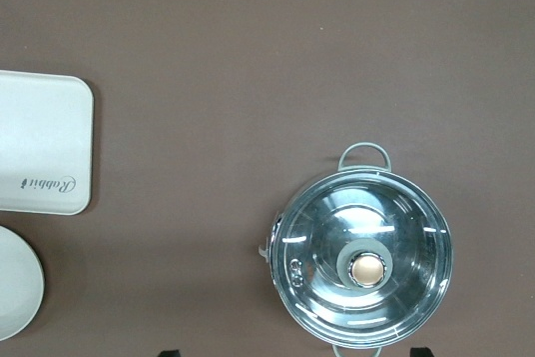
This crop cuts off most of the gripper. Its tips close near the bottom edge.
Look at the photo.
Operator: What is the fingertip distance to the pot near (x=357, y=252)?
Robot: The straight-line distance between the gripper tips and the pot is 315 millimeters.
